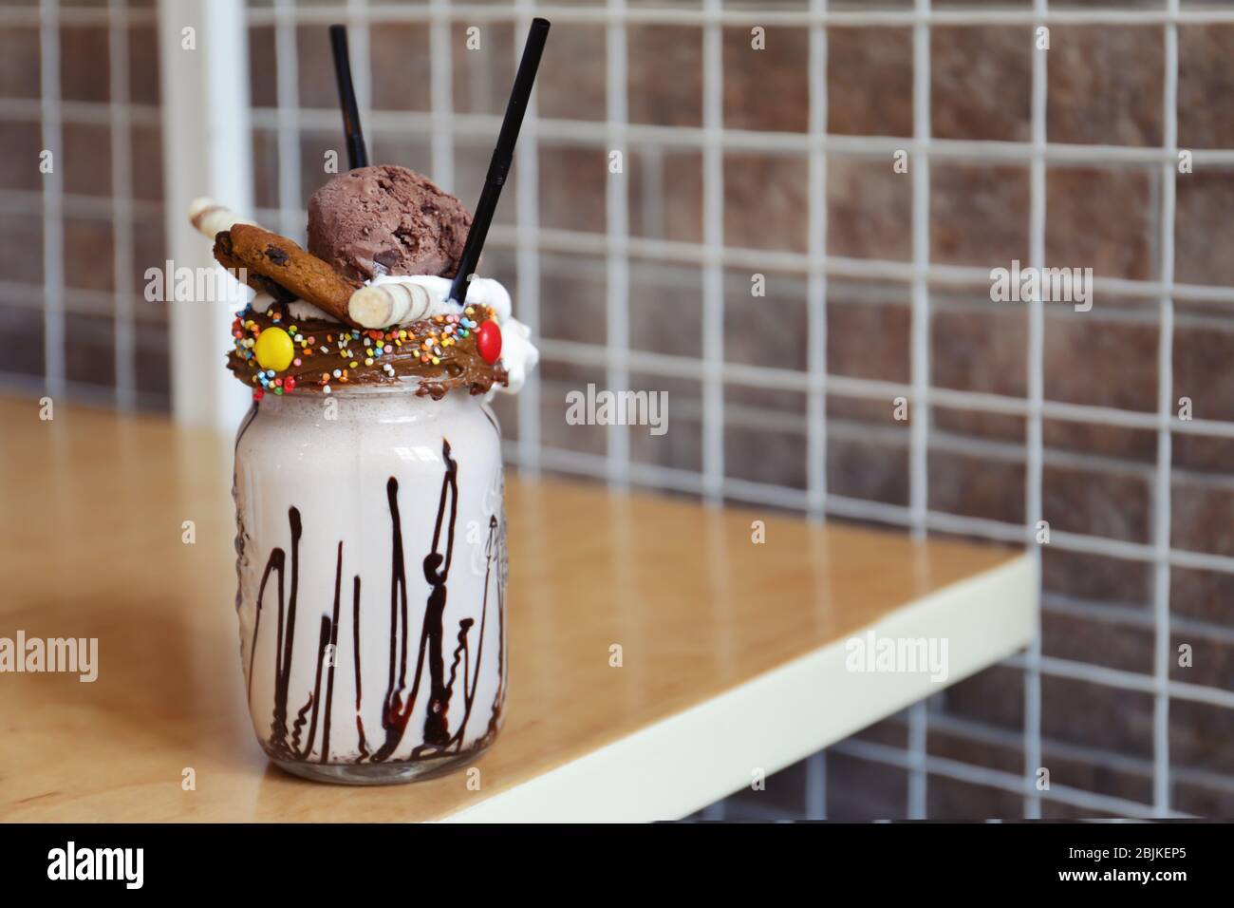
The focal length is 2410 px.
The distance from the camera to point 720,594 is 994 mm.
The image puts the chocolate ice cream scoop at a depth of 753 mm.
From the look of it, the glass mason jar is 751 mm from the camera.
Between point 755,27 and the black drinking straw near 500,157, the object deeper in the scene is point 755,27.
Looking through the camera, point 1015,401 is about 1042 mm away.
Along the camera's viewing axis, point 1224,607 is 1011 mm out.
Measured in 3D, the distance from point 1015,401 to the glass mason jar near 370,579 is 388 mm.
